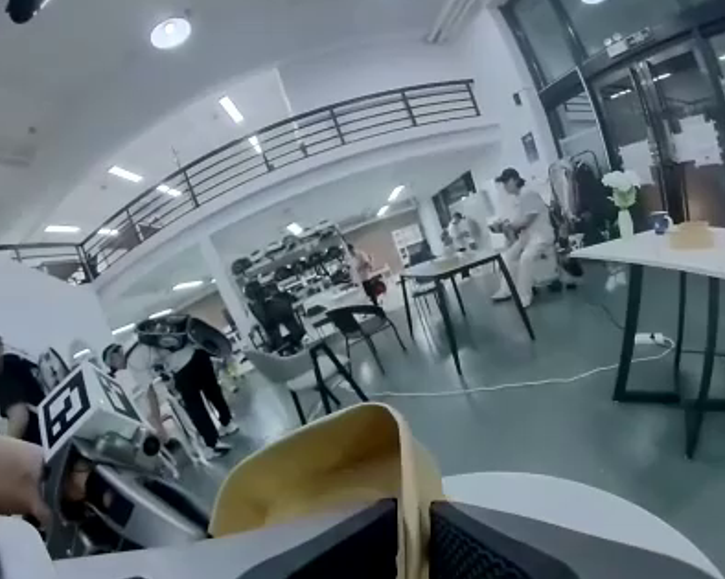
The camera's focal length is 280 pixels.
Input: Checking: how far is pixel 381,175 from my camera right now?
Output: 5009 millimeters
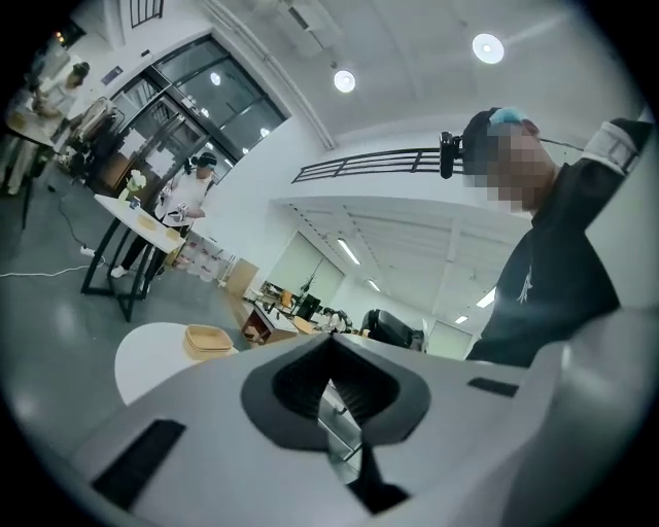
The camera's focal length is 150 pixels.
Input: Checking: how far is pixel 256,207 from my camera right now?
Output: 3458 millimeters
